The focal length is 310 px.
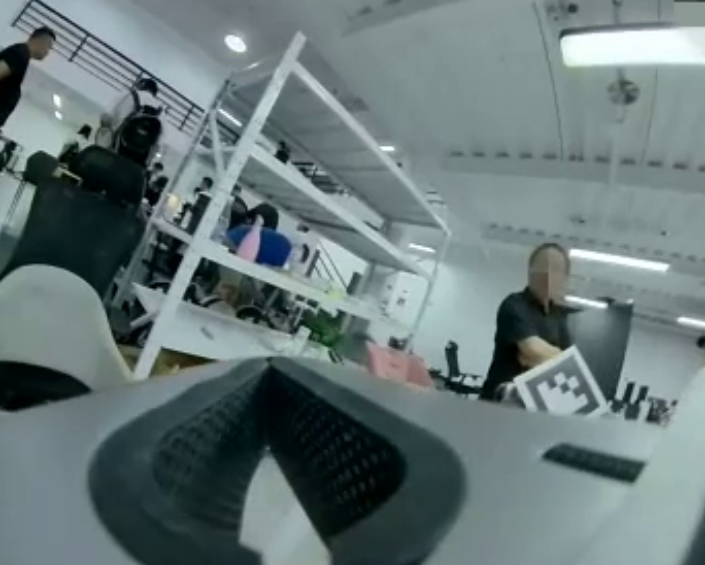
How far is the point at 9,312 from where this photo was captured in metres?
0.468

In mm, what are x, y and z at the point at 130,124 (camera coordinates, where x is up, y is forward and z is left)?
(1044, 1559, 1487)

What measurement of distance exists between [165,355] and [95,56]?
22.139 feet

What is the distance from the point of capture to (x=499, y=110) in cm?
231.2

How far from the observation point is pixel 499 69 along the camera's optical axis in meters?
1.866

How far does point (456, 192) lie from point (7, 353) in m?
4.250

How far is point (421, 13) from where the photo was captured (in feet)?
4.586

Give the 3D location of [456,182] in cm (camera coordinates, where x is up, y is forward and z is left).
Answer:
(116.2, 372.6, -130.9)

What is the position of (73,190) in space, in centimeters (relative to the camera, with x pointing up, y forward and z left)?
(33.0, 90.0, 113.6)

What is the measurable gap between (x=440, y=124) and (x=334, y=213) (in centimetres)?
202.1

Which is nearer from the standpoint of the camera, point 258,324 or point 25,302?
point 25,302

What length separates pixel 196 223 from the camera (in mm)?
1228

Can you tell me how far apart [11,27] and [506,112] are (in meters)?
8.139

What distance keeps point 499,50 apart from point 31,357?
9.092ft

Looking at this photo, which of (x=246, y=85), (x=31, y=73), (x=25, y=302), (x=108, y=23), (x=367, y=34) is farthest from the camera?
(x=108, y=23)

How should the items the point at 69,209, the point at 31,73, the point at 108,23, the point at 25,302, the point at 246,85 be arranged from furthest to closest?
the point at 108,23, the point at 31,73, the point at 246,85, the point at 69,209, the point at 25,302

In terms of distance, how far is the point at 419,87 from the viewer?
2326 mm

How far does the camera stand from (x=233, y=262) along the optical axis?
1093 millimetres

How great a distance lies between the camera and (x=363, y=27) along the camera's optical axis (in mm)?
1637

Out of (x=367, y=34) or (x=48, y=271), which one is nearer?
(x=48, y=271)

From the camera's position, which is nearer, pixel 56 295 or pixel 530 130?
pixel 56 295

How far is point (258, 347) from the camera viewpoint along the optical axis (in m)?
1.504

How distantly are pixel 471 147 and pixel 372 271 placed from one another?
1.623 m
